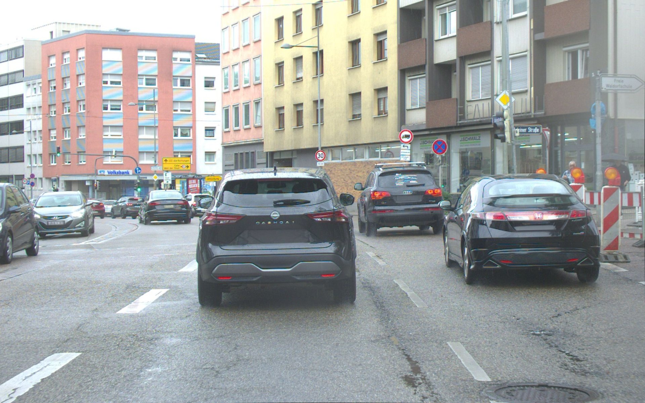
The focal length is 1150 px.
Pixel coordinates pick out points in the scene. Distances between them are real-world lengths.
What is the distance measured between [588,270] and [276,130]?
197ft

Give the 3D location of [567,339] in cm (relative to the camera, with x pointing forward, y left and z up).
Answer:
(1077, -231, -132)

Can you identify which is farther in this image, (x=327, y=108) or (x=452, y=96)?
(x=327, y=108)

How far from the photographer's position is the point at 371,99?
195ft

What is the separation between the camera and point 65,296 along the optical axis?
15.2 m

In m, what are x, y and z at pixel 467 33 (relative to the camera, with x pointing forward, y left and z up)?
(50.56, -6.45, 7.16)

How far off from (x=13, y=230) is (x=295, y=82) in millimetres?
48976

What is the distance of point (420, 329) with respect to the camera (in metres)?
11.5

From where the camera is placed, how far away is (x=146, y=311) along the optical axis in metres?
12.3

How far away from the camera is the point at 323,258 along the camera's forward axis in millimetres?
12301

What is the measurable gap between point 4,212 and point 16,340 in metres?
11.4

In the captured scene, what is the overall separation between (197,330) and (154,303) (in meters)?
2.68

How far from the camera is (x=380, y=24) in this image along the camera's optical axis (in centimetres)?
5838

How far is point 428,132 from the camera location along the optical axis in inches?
2099

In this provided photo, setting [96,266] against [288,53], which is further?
[288,53]

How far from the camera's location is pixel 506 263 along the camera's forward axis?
47.0 feet

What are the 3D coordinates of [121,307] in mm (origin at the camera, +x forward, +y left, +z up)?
(13753, 2380, -1306)

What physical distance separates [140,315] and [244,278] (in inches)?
54.9

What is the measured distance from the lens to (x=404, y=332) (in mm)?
11194

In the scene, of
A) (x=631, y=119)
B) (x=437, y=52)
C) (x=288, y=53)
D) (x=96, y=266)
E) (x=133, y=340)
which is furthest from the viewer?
(x=288, y=53)

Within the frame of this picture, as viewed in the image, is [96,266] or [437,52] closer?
[96,266]

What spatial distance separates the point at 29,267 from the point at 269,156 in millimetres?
56269

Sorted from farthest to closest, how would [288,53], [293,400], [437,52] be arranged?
[288,53] > [437,52] > [293,400]
